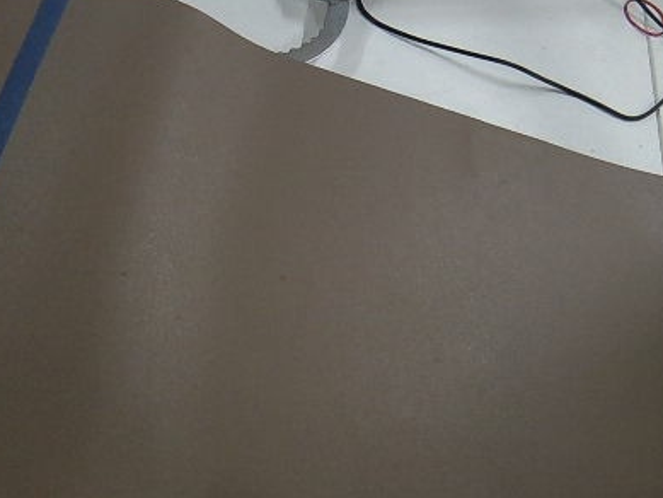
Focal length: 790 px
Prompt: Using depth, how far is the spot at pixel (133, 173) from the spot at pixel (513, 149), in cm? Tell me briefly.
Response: Approximately 18.6 centimeters.

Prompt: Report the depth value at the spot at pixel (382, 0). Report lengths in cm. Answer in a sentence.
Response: That's 57.7 centimeters.

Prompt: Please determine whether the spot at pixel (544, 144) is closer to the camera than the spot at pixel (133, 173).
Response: Nope.

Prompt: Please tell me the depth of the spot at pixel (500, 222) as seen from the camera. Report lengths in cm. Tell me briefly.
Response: Approximately 36.7 centimeters.

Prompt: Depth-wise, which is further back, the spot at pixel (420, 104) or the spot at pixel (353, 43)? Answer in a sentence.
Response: It would be the spot at pixel (353, 43).

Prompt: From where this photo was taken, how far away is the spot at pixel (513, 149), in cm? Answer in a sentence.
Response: The depth is 39.3 centimeters.

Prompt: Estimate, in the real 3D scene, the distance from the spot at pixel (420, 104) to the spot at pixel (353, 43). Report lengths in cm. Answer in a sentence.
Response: It comes to 17.7 centimeters.

